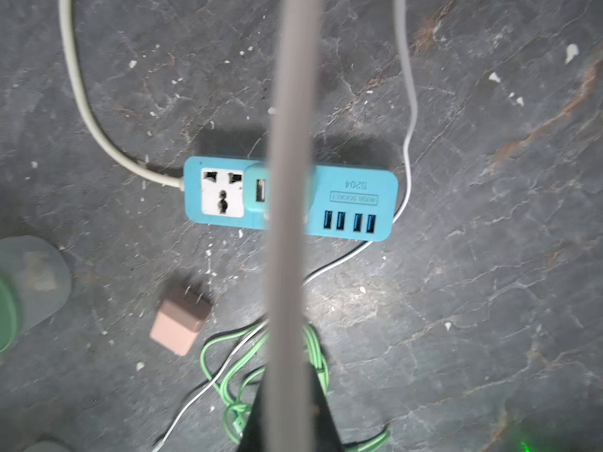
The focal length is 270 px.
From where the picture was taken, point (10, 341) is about 22.4 centimetres away.
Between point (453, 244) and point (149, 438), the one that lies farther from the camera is point (149, 438).
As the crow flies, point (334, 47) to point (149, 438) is 42.8 centimetres.
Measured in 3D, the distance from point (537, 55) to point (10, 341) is 45.4 centimetres.
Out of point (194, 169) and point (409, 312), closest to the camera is point (194, 169).
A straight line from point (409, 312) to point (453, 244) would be 6.8 centimetres long.
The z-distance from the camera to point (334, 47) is 20.2 centimetres.
